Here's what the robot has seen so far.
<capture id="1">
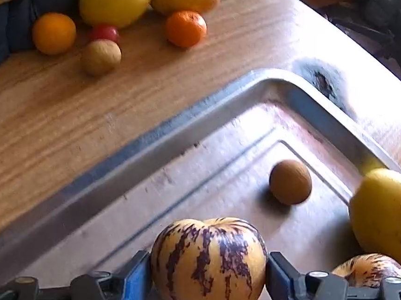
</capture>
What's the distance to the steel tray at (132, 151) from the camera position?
about 7.9 inches

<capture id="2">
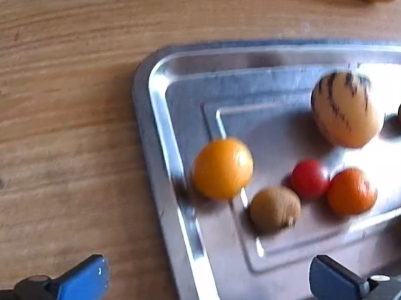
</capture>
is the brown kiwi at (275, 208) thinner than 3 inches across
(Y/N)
Y

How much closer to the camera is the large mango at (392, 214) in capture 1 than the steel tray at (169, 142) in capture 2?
1.3 inches

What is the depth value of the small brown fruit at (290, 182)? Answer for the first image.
about 8.1 inches

